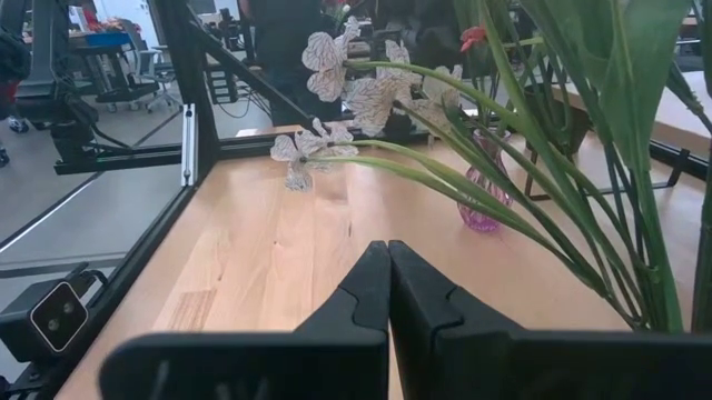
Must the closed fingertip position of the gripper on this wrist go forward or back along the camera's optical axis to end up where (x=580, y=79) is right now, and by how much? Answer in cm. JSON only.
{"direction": "forward", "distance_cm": 1.9}

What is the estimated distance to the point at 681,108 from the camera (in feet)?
0.947

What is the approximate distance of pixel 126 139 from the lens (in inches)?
135.61

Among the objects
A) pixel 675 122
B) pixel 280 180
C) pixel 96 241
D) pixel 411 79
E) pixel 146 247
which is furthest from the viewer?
pixel 96 241

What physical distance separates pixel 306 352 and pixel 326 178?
1.767 feet

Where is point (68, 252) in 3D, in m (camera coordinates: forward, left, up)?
(1.879, 1.503, -0.285)

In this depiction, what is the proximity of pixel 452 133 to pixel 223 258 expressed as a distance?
0.324 m

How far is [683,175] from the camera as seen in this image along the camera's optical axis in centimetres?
49.5

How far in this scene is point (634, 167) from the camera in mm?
129

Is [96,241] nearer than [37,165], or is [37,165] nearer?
[96,241]

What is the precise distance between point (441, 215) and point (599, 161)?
11.59 inches

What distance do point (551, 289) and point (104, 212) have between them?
8.526 ft

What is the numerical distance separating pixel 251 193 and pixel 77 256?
1851 millimetres

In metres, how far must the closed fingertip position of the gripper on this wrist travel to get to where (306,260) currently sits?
0.289

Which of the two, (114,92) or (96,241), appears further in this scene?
(114,92)

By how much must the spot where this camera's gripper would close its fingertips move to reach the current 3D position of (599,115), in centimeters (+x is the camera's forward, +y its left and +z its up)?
(2.1, -7.8, 4.9)

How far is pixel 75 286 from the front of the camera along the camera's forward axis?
0.313 meters

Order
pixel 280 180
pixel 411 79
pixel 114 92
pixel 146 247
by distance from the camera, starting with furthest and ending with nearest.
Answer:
pixel 114 92
pixel 280 180
pixel 146 247
pixel 411 79

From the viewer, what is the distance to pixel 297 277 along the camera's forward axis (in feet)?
1.193

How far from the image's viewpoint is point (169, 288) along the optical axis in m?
0.362

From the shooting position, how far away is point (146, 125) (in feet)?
12.513

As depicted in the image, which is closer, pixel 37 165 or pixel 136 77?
pixel 37 165

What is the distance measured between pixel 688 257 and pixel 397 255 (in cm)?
41.1

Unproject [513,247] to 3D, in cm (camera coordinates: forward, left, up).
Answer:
(38.6, -16.9, -5.2)

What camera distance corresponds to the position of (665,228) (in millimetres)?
396

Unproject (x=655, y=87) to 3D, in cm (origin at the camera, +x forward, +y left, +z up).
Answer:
(12.1, -10.2, 3.8)

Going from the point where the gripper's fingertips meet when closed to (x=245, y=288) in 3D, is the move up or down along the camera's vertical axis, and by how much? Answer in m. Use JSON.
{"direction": "down", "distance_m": 0.070}
